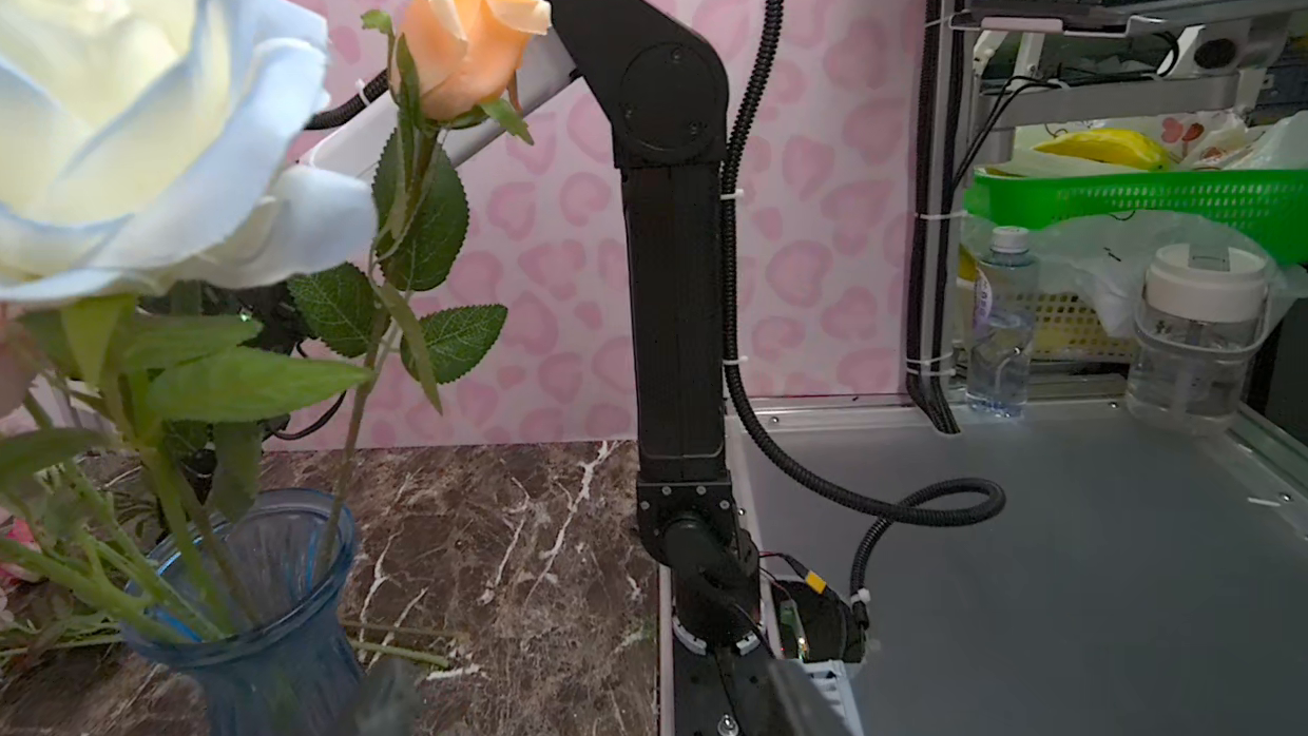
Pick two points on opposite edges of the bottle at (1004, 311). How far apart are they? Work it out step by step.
Actual span: about 18.5 cm
Edges: (993, 414), (1014, 227)
Apparent span = sqrt((1014 - 993)^2 + (414 - 227)^2) = 188 px
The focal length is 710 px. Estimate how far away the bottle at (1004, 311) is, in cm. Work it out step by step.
Distance from the camera = focal length * actual span / apparent span = 710 * 18.5 / 188 = 69.9 cm
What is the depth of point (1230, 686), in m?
0.454
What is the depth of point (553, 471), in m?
0.739
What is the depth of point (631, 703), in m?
0.491
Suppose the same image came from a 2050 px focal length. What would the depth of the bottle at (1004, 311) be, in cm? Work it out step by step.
Distance from the camera = focal length * actual span / apparent span = 2050 * 18.5 / 188 = 201.7 cm
